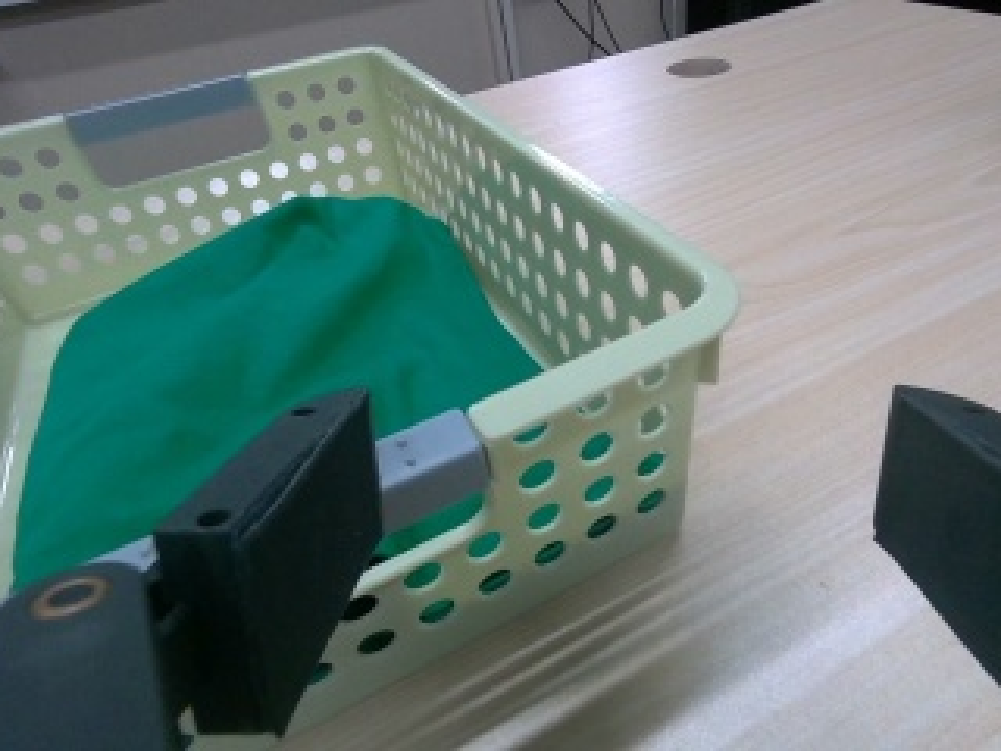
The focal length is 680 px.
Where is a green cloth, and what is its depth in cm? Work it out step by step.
Position in the image: (323, 305)
Opposite edges: (34, 443), (469, 266)
Size in the image = √((469 - 34)² + (443 - 266)²) = 470 px
Actual size ≈ 16.4 cm
Depth = focal length × actual size / size in the image = 680 × 16.4 / 470 = 23.7 cm
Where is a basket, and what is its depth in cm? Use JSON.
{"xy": [39, 233], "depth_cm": 30.8}
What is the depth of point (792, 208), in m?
0.339
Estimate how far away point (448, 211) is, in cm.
30.7
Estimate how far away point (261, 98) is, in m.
0.325
